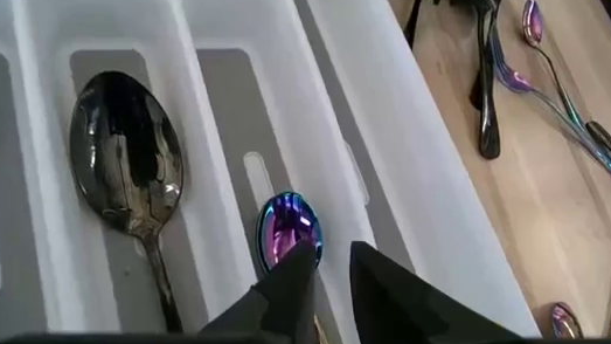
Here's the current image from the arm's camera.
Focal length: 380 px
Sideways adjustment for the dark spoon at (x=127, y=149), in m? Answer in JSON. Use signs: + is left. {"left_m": 0.080}
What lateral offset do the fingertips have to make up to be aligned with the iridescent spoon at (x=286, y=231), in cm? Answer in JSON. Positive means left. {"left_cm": 1.6}
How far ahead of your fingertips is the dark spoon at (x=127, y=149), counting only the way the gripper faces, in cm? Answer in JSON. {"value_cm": 5.4}
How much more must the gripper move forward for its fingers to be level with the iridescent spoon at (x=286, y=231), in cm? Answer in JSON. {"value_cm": 5.5}
